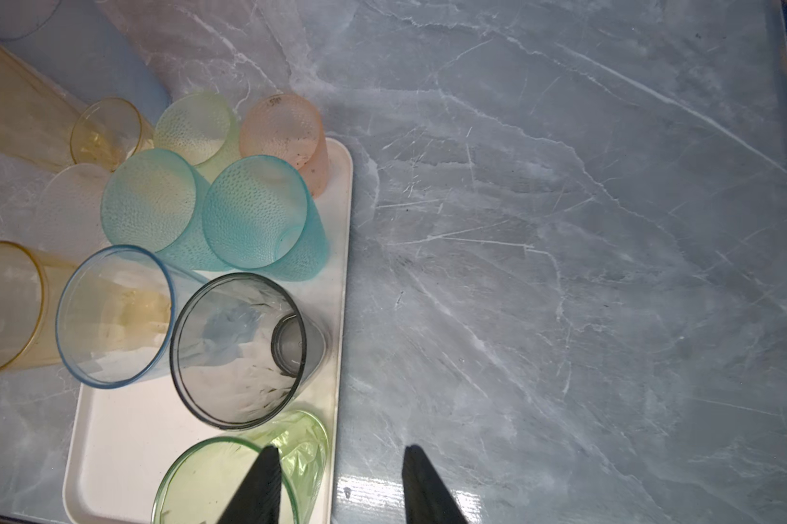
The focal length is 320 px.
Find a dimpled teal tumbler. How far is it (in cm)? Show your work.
Position in the image: (260, 216)
Edges: (210, 246), (313, 203)
Size in the image = sqrt((313 - 210)**2 + (246 - 203)**2) = 112 px
Actual size ~ 7.7 cm
Depth = focal length * actual size / size in the image = 320 * 7.7 / 112 = 22.0 cm
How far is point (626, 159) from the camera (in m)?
0.31
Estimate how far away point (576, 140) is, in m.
0.32
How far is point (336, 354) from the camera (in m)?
0.31
